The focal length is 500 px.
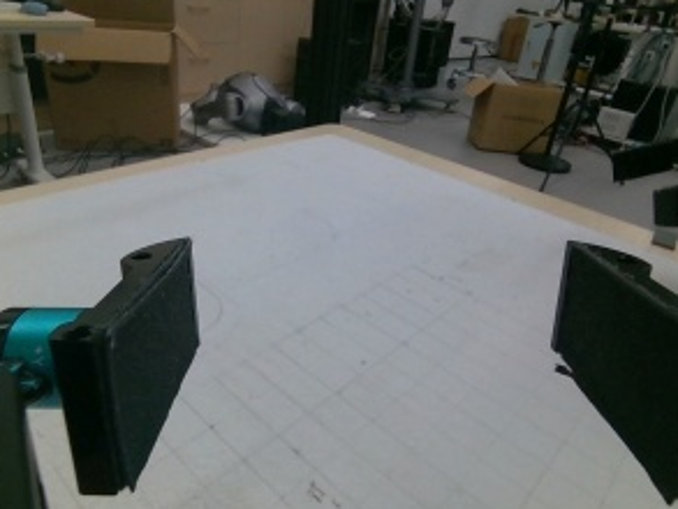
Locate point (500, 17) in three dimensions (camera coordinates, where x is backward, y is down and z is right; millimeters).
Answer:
(-4021, -1916, 1304)

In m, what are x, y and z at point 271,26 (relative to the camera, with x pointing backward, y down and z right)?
(-2.936, -1.358, -0.401)

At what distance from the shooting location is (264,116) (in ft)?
7.877

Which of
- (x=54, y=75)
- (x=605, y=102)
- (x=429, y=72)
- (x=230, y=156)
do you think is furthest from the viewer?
(x=429, y=72)

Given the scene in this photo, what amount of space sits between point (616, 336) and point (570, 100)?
300.5 centimetres

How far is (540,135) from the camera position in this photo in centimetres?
265.4

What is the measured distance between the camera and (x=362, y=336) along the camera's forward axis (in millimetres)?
296

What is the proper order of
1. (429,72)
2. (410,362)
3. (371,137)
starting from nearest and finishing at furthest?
(410,362) < (371,137) < (429,72)

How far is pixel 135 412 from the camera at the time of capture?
72 mm

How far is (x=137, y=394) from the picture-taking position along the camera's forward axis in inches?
2.89

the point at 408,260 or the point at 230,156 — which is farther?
the point at 230,156

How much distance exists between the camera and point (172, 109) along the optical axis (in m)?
2.138

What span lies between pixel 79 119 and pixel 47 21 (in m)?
0.890

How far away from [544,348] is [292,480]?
0.584 ft

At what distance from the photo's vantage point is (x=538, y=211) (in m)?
0.498

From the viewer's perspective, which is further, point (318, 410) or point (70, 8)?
point (70, 8)

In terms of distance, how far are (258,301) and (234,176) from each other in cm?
20.8

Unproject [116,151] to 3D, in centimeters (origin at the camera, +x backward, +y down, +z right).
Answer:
(-218.1, -45.8, -98.8)

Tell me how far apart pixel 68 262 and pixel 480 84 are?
265.3 cm

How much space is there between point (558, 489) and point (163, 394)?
20.2 cm

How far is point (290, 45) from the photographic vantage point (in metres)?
3.084

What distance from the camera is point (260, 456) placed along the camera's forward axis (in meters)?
0.217

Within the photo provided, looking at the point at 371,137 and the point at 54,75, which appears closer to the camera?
the point at 371,137
